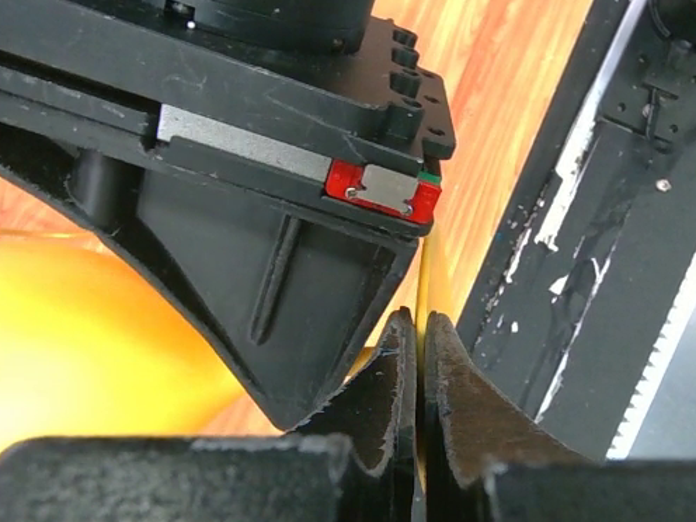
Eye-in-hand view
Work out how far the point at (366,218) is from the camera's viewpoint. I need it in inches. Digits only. 4.2
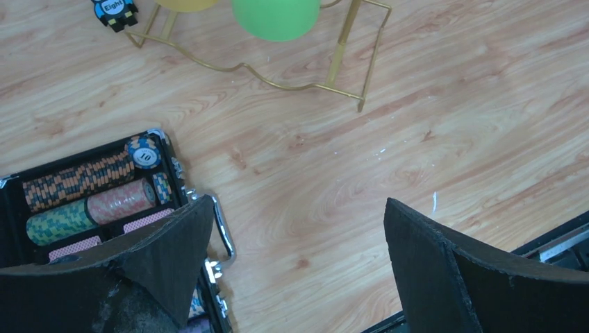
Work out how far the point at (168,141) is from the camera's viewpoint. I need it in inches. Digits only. 15.6
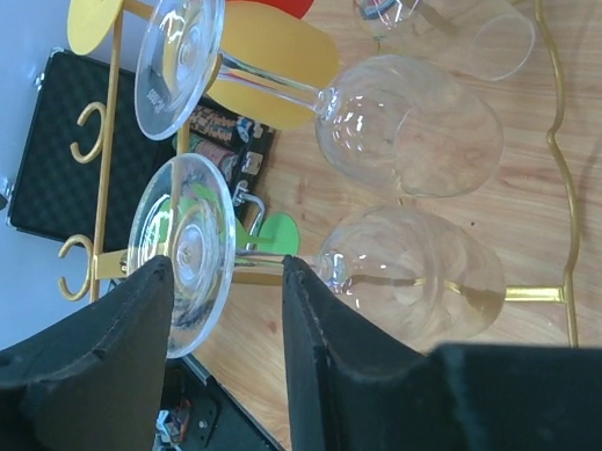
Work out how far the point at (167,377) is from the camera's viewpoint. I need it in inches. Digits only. 27.9
